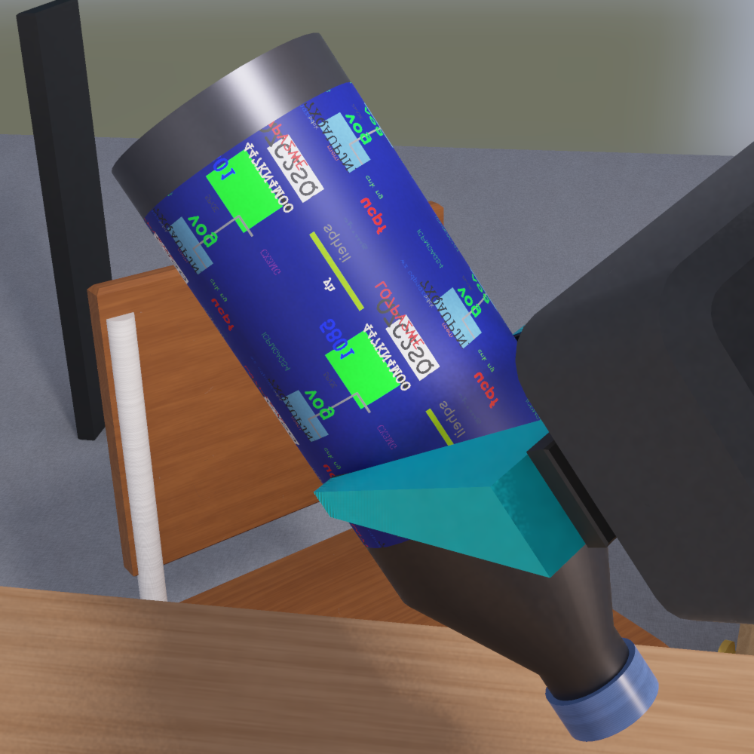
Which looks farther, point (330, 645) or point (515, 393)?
point (330, 645)

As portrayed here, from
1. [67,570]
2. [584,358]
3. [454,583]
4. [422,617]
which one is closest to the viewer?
[584,358]

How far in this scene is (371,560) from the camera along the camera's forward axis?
1329mm

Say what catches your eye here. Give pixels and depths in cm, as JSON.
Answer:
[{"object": "bottle", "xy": [369, 342], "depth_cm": 28.1}]

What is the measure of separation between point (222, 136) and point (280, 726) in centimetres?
25.0

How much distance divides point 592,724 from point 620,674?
0.053 feet

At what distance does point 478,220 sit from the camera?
3.888m

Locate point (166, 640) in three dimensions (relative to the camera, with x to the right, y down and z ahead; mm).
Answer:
(-89, 112, 481)

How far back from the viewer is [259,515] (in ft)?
4.167

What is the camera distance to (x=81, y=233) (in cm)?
239.0

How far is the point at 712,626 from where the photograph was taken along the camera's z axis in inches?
75.96

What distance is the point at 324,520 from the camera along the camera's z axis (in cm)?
223.6

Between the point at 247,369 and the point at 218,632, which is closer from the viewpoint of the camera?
the point at 247,369

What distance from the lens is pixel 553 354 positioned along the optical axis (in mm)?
168

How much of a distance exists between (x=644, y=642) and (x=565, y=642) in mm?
934

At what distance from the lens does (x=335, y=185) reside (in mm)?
279

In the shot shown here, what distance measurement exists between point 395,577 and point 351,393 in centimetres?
5.7

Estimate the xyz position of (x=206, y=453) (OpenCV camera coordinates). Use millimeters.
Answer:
(-179, 80, 1194)
